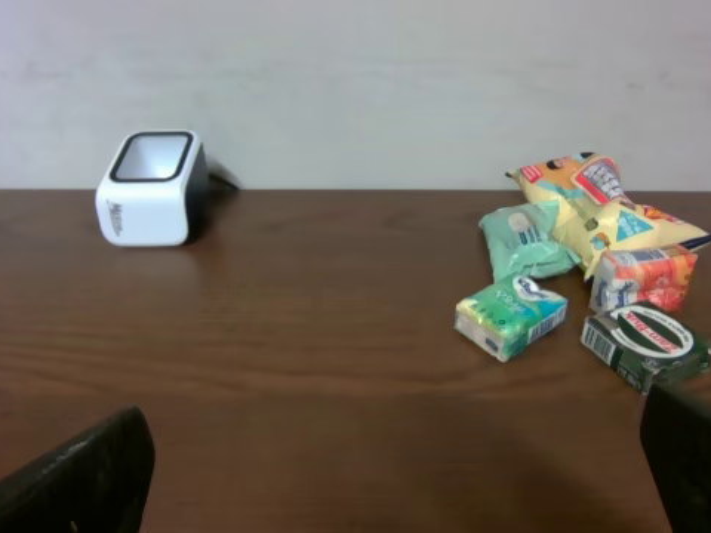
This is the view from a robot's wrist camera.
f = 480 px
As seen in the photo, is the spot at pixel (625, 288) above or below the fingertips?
above
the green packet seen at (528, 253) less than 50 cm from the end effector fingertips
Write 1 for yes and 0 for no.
1
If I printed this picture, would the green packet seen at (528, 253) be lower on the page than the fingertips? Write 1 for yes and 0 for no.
0
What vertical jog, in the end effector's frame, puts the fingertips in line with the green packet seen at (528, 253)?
9.4 cm down
